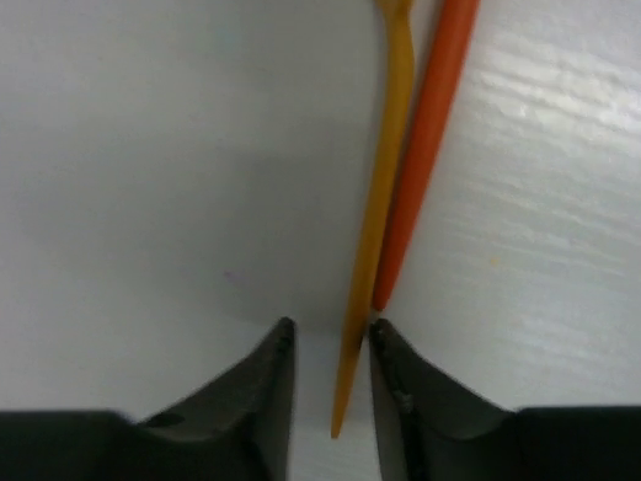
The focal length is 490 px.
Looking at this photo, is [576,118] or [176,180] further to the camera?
[176,180]

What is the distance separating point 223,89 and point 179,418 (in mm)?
88

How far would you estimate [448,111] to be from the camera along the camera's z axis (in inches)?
4.81

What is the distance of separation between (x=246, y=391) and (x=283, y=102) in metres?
0.08

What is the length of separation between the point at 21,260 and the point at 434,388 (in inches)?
5.55

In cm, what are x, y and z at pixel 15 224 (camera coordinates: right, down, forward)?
(-9.7, -0.5, 15.6)

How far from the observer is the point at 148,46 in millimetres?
130

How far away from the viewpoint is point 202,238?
0.15 m

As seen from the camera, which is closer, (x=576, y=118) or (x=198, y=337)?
(x=576, y=118)

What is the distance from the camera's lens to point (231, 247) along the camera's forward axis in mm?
147

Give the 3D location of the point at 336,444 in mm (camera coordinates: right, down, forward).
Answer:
(5, 72, 167)

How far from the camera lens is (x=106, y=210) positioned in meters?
0.15

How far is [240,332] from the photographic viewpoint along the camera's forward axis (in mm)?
157

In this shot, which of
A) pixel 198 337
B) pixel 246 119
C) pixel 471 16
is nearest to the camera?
pixel 471 16

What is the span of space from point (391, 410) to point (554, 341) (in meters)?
0.08

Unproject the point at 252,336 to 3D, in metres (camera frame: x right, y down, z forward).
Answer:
(-0.022, 0.031, 0.157)

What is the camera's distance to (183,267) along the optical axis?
15.2 centimetres

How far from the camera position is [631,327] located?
0.14 m

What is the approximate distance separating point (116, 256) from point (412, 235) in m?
0.09

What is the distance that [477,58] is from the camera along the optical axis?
118 mm

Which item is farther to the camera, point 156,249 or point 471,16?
point 156,249

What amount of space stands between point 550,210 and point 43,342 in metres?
0.17

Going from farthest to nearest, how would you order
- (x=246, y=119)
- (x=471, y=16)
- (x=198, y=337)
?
(x=198, y=337) → (x=246, y=119) → (x=471, y=16)
